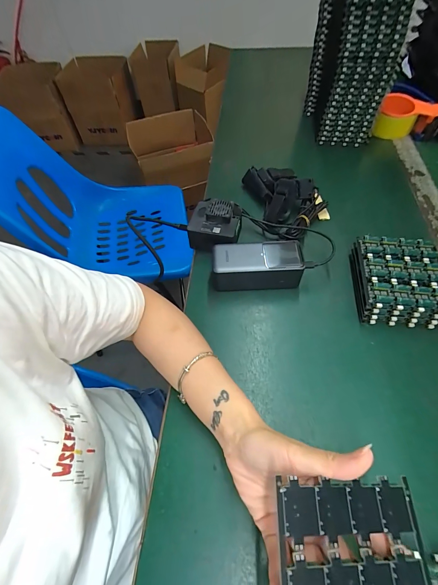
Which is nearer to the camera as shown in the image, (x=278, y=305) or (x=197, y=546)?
(x=197, y=546)

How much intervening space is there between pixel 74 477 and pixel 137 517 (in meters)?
0.19

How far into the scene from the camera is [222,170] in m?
1.31

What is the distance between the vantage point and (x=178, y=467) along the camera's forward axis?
0.31 meters

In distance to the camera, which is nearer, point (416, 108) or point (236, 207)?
point (236, 207)

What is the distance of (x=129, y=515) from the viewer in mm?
354

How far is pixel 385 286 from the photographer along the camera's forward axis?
1.212 feet

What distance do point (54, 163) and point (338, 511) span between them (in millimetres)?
1042

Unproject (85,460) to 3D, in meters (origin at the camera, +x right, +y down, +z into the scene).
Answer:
(-0.120, 0.150, 0.250)

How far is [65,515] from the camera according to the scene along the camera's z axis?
0.23 meters

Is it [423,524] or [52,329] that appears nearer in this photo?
[52,329]

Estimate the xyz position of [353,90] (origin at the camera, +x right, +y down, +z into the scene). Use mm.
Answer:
(256, -385, 533)

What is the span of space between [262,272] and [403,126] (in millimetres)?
513

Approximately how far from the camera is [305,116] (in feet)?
2.32

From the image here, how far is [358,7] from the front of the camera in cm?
43.9

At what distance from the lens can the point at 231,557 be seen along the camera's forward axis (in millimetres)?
261

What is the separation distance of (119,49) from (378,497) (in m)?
2.82

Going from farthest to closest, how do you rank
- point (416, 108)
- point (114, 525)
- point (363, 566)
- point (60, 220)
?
1. point (60, 220)
2. point (416, 108)
3. point (114, 525)
4. point (363, 566)

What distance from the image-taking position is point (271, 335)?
0.38 meters

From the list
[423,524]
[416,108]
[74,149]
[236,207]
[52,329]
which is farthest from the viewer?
[74,149]

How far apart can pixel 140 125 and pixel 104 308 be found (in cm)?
146.6

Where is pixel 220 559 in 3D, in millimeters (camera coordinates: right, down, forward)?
(1, 250, 261)

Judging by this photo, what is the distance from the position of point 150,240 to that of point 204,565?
0.82m
